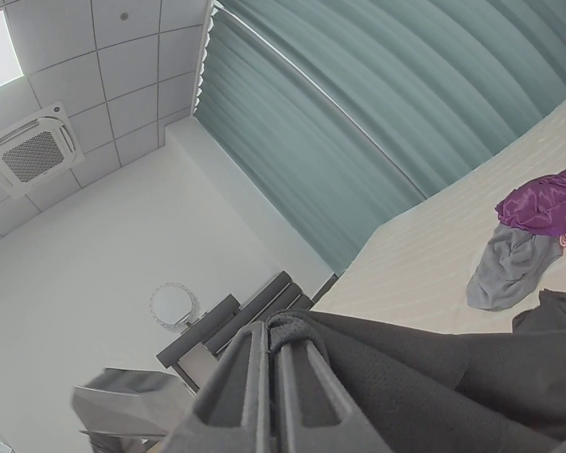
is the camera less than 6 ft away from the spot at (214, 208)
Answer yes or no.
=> No.
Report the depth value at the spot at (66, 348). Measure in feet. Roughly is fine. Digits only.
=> 7
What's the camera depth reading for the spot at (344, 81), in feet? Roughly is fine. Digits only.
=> 5
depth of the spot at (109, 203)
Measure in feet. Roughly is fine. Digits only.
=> 9
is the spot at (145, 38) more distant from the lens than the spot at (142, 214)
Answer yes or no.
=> No.
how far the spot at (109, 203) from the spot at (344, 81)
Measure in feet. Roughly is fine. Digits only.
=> 10
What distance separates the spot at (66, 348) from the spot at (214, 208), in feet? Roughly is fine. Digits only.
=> 8
